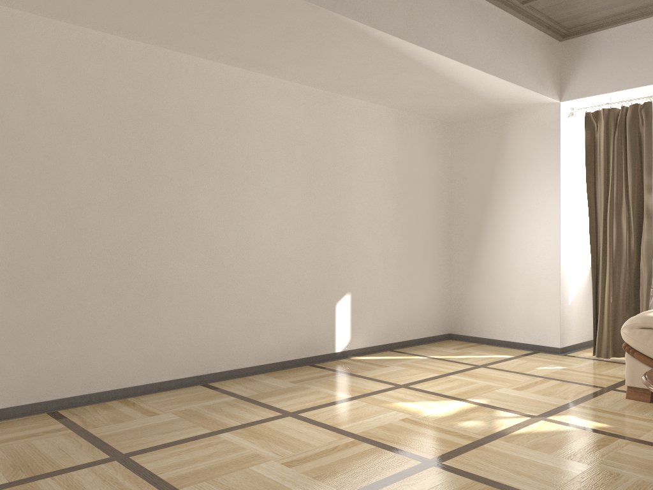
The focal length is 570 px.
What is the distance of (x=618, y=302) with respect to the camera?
4906 millimetres

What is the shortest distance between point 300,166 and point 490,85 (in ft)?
5.55

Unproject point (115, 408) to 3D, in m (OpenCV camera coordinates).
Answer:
(-1.26, 0.97, 3.36)

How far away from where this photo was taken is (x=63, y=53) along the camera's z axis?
11.1 feet

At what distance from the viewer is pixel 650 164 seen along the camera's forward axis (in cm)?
471

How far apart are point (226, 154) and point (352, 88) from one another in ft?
4.25

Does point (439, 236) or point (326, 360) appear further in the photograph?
point (439, 236)

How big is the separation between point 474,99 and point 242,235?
247 centimetres

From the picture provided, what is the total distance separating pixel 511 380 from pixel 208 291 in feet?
7.50

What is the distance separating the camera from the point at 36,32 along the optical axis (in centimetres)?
327

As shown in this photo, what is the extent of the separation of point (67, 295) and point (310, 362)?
2.04 meters

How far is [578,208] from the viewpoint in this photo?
5424 millimetres

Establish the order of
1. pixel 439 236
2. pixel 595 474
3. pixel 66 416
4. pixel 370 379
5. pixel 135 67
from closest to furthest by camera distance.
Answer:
pixel 595 474
pixel 66 416
pixel 135 67
pixel 370 379
pixel 439 236

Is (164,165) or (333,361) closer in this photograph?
(164,165)

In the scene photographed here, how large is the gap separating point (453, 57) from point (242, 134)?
64.4 inches

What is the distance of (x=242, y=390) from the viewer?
149 inches

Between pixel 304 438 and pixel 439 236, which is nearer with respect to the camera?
pixel 304 438

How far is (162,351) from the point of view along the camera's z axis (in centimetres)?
379

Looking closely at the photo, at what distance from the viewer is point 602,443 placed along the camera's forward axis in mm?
2790

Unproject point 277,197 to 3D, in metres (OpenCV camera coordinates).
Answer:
(-0.39, -0.37, 4.46)

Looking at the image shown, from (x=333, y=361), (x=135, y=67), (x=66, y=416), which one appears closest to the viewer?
(x=66, y=416)

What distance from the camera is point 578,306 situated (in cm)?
541

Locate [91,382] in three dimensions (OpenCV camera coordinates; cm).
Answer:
(-144, 84, 348)
